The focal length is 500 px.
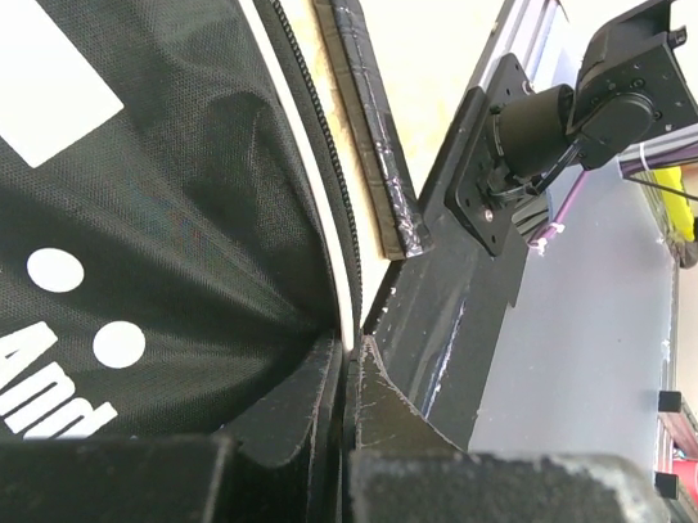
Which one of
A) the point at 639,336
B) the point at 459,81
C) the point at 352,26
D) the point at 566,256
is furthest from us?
the point at 639,336

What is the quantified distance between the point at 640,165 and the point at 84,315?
2.388 feet

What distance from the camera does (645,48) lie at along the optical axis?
0.291m

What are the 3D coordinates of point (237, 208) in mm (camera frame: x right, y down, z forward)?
(-27, -13, 125)

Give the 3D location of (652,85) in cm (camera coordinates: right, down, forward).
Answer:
(18.9, -11.0, 29.9)

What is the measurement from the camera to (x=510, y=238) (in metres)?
0.413

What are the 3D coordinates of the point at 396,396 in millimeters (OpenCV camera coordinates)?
(9, 26, 96)

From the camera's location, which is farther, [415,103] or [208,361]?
[415,103]

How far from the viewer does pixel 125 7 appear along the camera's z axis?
0.386 ft

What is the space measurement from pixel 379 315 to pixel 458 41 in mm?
256

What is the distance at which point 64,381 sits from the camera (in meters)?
0.126

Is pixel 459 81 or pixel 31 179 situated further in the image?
pixel 459 81

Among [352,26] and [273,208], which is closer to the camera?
[273,208]

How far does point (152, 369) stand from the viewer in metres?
0.132

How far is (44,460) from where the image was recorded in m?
0.034

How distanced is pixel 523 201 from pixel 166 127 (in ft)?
1.210

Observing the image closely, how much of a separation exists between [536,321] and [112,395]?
0.373 meters

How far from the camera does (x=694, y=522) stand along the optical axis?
0.621 m

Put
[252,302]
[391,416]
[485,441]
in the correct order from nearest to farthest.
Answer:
[391,416]
[252,302]
[485,441]

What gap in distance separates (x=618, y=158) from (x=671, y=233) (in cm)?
27.6

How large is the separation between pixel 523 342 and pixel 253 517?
39.2 cm

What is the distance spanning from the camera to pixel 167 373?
13.3 cm

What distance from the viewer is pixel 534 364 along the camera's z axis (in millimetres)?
411
